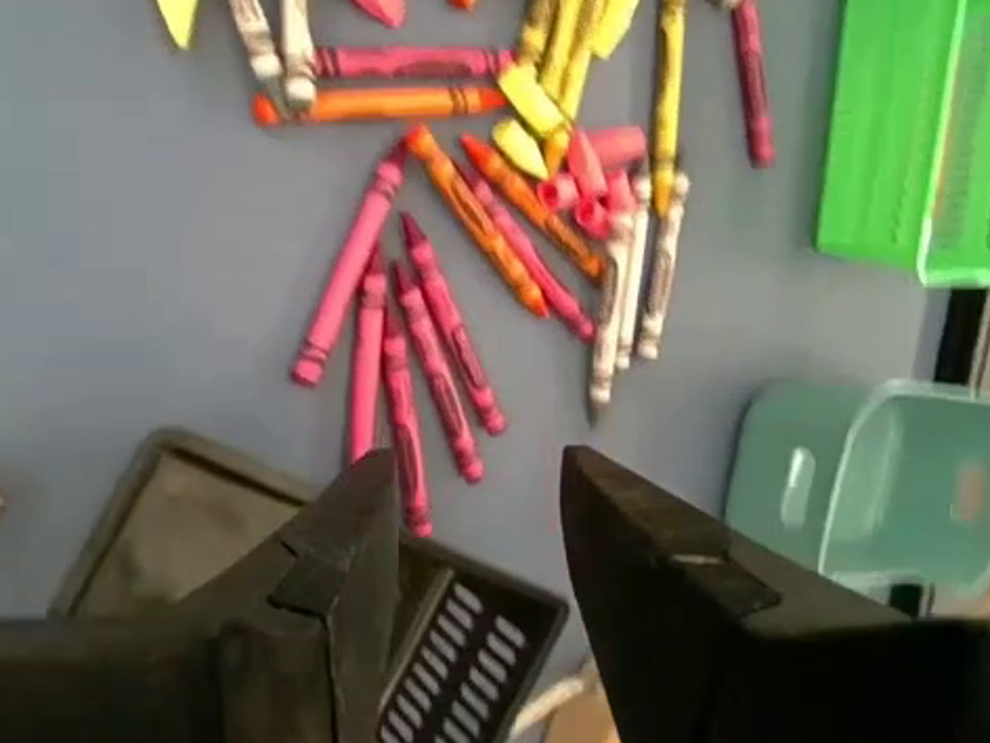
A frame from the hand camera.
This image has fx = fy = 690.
**If this image loads line by line from the top down, which of the orange crayon at (422, 145) or the pink crayon at (437, 290) appears on screen first?**
the orange crayon

**If this picture were rotated 90 degrees counterclockwise, which of the magenta crayon at (347, 269) or the orange crayon at (422, 145) would be further left?**
the orange crayon

